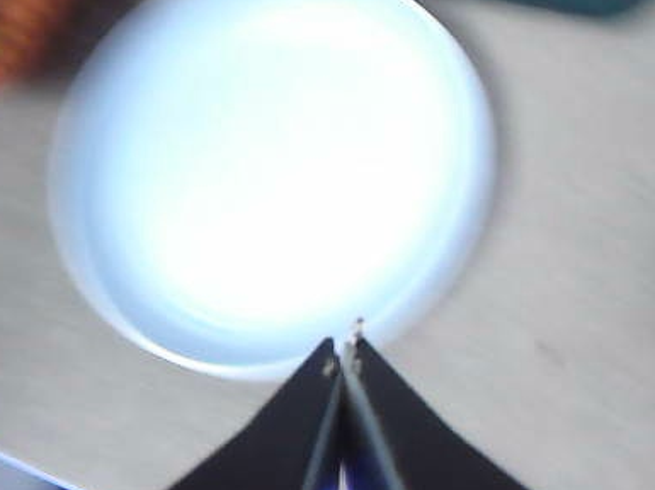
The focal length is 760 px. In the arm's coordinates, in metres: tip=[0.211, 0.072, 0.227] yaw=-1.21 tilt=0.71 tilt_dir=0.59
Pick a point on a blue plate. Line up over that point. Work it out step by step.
Blue plate: pixel (269, 153)
Where the gripper would land: (434, 437)
Gap right in the picture: about -0.076 m
Gap up in the picture: about 0.132 m
Picture right, in the arm's axes = (cos(yaw), sin(yaw)) = (cos(-1.21), sin(-1.21)) = (0.353, -0.936)
Picture up, in the arm's axes = (-sin(yaw), cos(yaw)) = (0.936, 0.353)
Move = gap right * picture right + gap up * picture up = -0.076 * (0.353, -0.936) + 0.132 * (0.936, 0.353) = (0.097, 0.118) m
New position = tip + move = (0.211, 0.072) + (0.097, 0.118) = (0.308, 0.190) m
Distance to move = sqrt(0.097^2 + 0.118^2) = 0.153 m
Lined up before moving (within 0.02 m)? 0.153 >= 0.02, so no
